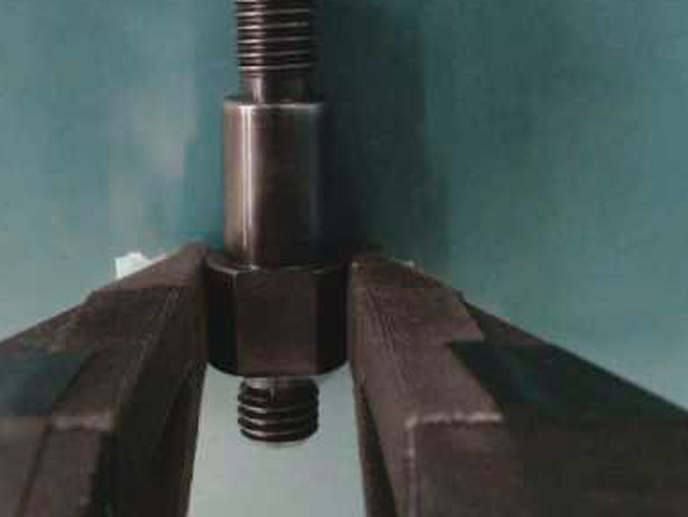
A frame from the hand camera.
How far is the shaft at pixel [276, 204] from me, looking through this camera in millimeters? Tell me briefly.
Roughly 154 millimetres.

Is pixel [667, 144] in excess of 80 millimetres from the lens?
Yes

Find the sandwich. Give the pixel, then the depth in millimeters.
I can't spot any sandwich.

